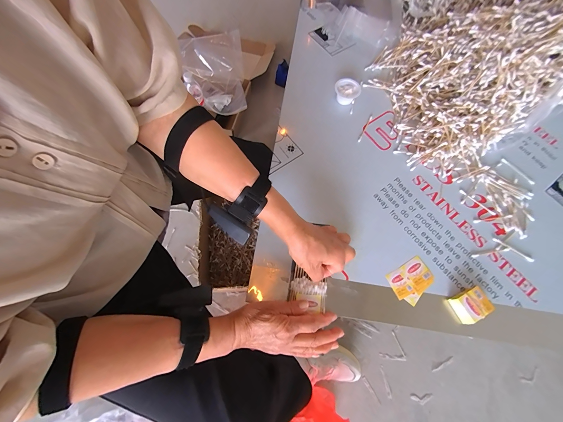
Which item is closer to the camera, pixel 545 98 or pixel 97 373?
pixel 97 373

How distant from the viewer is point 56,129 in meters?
0.17

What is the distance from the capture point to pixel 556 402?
0.75m

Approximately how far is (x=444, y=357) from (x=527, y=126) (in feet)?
2.29

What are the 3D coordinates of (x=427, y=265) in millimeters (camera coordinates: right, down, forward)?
(251, 94, 420)

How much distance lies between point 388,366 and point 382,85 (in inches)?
31.47

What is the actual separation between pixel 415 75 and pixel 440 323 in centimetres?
48.7

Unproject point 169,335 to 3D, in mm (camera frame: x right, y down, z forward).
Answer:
(-131, 146, 287)

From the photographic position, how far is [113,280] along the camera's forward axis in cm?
31.6

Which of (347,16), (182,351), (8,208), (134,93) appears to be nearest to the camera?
(8,208)

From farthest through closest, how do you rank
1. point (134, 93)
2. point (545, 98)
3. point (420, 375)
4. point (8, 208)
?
point (420, 375) > point (545, 98) > point (134, 93) > point (8, 208)

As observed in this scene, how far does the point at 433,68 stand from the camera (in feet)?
1.61

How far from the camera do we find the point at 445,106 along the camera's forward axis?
1.532 feet

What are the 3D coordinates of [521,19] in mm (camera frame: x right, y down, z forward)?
(403, -323, 412)

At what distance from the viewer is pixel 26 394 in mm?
186

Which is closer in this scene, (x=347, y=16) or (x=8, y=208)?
(x=8, y=208)

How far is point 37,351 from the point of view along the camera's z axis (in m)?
0.20

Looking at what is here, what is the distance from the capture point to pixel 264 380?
37.2 centimetres

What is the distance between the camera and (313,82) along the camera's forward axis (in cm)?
54.9

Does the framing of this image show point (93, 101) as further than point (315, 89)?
No

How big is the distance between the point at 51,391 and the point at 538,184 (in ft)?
2.60

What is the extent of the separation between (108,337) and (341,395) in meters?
0.73

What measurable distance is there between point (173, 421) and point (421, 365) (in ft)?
2.50
